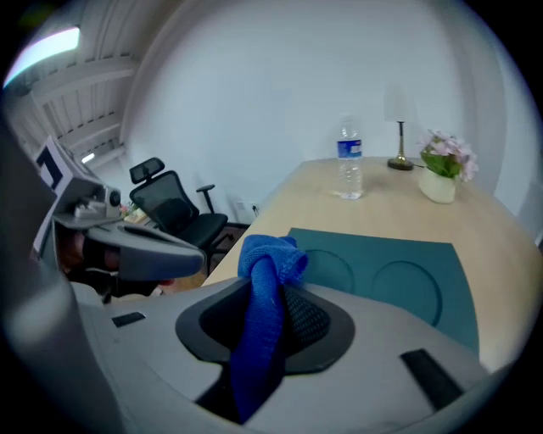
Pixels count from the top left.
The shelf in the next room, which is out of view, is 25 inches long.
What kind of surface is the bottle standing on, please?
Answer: A light wooden table
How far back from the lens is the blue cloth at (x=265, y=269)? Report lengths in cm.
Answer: approx. 9.5 cm
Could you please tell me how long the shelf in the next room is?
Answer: The shelf in the next room is 25 inches long.
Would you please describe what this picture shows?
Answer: A gripper holds a blue cloth near a light wooden table with a teal mat, a water bottle, a lamp and a pot of pink flowers, with a black office chair in the background.
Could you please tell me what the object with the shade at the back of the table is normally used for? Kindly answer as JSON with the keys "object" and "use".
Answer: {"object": "lamp", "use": "giving light"}
